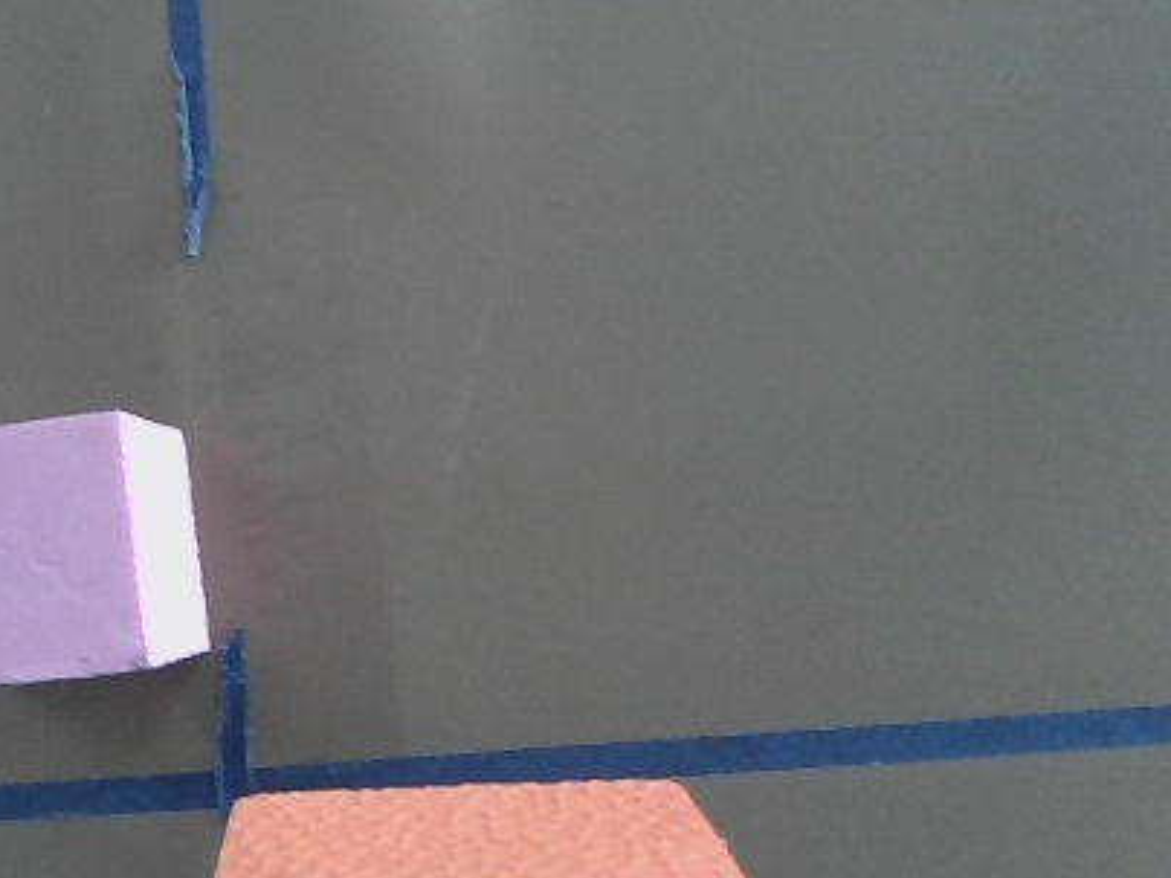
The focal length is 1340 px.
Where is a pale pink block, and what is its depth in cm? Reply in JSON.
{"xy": [36, 540], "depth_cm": 31.6}
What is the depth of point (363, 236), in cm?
38.1
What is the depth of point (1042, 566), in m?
0.35
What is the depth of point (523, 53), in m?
0.39
